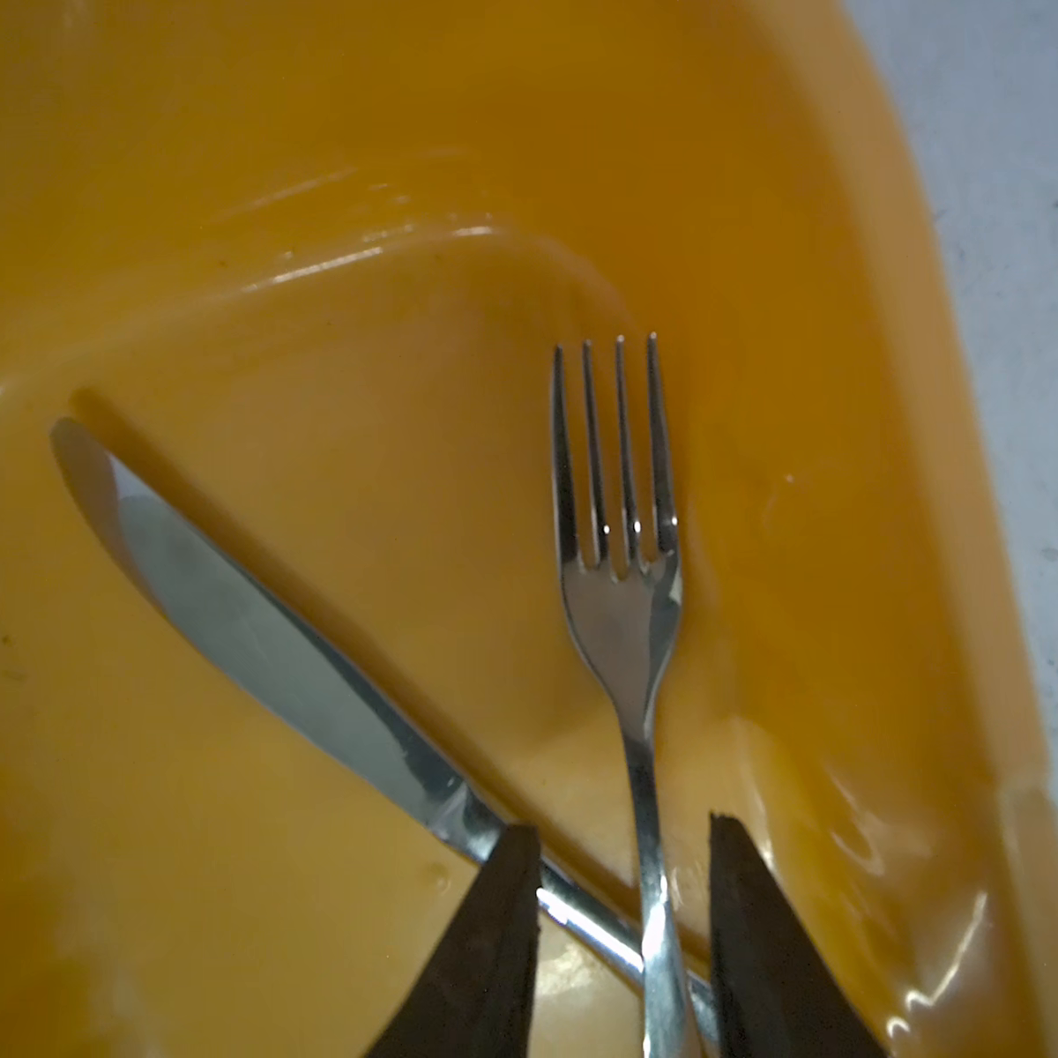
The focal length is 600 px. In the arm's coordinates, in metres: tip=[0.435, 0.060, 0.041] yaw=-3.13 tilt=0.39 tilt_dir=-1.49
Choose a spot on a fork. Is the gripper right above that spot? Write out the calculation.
Fork: pixel (622, 611)
Spot straight below the gripper: (611, 786)
Offset right in the image: about 0.001 m
Offset up in the image: about 0.032 m
Image right, in the arm's axes = (cos(yaw), sin(yaw)) = (cos(-3.13), sin(-3.13)) = (-1.000, -0.012)
Image up, in the arm's axes = (-sin(yaw), cos(yaw)) = (0.012, -1.000)
Move = offset right * image right + offset up * image up = 0.001 * (-1.000, -0.012) + 0.032 * (0.012, -1.000) = (-0.001, -0.032) m
New position = tip + move = (0.435, 0.060) + (-0.001, -0.032) = (0.434, 0.028) m
Length of the move = sqrt((-0.001)^2 + (-0.032)^2) = 0.032 m
Lined up (within 0.02 m)? 0.032 >= 0.02, so no
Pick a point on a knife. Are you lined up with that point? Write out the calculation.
Knife: pixel (258, 641)
Spot straight below the gripper: (611, 786)
Offset right in the image: about -0.064 m
Offset up in the image: about 0.028 m
Image right, in the arm's axes = (cos(yaw), sin(yaw)) = (cos(-3.13), sin(-3.13)) = (-1.000, -0.012)
Image up, in the arm's axes = (-sin(yaw), cos(yaw)) = (0.012, -1.000)
Move = offset right * image right + offset up * image up = -0.064 * (-1.000, -0.012) + 0.028 * (0.012, -1.000) = (0.064, -0.027) m
New position = tip + move = (0.435, 0.060) + (0.064, -0.027) = (0.499, 0.033) m
Length of the move = sqrt(0.064^2 + (-0.027)^2) = 0.069 m
Lined up (within 0.02 m)? 0.069 >= 0.02, so no
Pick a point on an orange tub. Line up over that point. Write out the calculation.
Orange tub: pixel (252, 233)
Spot straight below the gripper: (611, 786)
Offset right in the image: about -0.060 m
Offset up in the image: about 0.093 m
Image right, in the arm's axes = (cos(yaw), sin(yaw)) = (cos(-3.13), sin(-3.13)) = (-1.000, -0.012)
Image up, in the arm's axes = (-sin(yaw), cos(yaw)) = (0.012, -1.000)
Move = offset right * image right + offset up * image up = -0.060 * (-1.000, -0.012) + 0.093 * (0.012, -1.000) = (0.061, -0.092) m
New position = tip + move = (0.435, 0.060) + (0.061, -0.092) = (0.496, -0.032) m
Length of the move = sqrt(0.061^2 + (-0.092)^2) = 0.110 m
Lined up before the move (within 0.02 m)? 0.110 >= 0.02, so no
